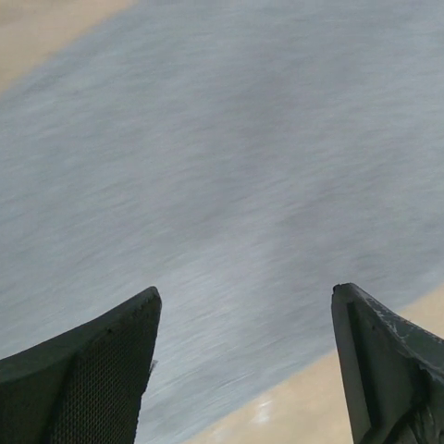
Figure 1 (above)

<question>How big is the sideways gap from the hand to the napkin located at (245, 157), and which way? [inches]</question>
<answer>0.4 in to the left, approximately.</answer>
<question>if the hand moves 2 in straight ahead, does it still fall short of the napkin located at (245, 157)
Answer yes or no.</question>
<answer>yes</answer>
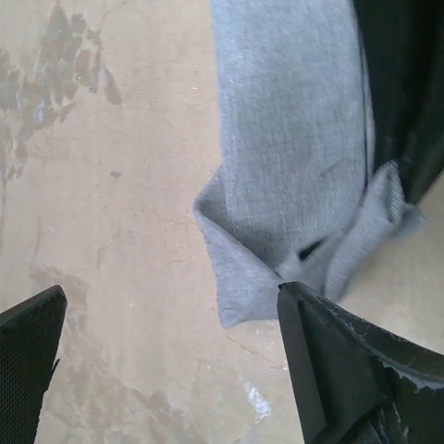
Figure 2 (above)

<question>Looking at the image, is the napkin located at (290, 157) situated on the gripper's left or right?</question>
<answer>I'd say right.</answer>
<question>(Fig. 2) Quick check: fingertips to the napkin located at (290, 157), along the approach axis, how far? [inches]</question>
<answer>The napkin located at (290, 157) is 3.8 in ahead.</answer>
